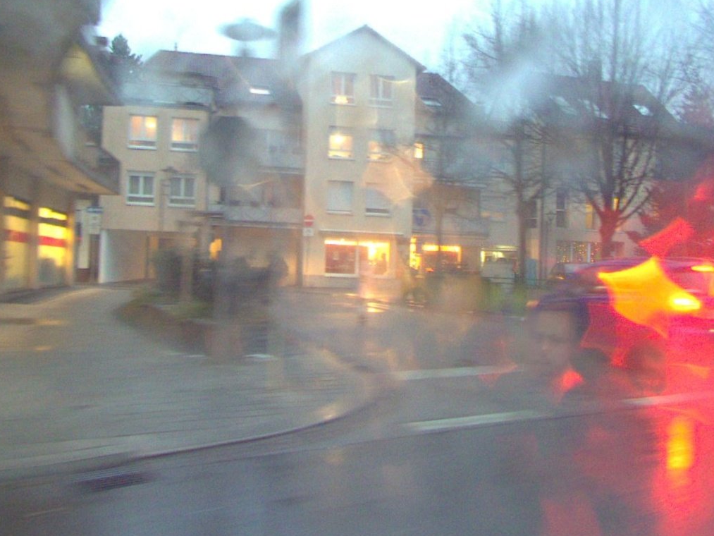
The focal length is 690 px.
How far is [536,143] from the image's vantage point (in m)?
40.1

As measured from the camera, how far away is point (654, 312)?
9.38m

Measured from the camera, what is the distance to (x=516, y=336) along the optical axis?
12.3 meters

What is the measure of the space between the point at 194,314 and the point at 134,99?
26.4m

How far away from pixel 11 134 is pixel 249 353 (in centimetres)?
797

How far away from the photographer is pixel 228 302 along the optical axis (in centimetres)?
1093

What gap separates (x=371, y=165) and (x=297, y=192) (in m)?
4.18

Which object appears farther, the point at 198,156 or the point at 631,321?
the point at 631,321

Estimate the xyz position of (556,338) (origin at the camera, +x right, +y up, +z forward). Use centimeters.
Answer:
(323, -110, 1186)

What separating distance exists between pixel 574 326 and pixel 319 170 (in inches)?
1016

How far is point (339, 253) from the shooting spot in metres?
36.4

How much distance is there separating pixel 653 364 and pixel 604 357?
92 centimetres

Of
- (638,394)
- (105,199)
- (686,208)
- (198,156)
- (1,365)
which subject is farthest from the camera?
(105,199)

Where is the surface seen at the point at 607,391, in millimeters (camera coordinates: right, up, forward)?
(2716, -1297, 8023)

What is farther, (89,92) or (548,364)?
(89,92)

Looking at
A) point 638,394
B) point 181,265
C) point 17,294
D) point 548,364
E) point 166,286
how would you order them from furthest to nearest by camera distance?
1. point 17,294
2. point 166,286
3. point 181,265
4. point 548,364
5. point 638,394

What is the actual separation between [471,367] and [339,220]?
1065 inches

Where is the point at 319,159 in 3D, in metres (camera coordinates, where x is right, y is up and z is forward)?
(-1.96, 5.34, 35.46)

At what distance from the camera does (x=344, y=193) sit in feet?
118

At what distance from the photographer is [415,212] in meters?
22.8

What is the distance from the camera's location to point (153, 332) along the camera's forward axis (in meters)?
10.7

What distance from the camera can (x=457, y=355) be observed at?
993cm

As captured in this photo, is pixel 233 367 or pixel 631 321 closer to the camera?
pixel 233 367
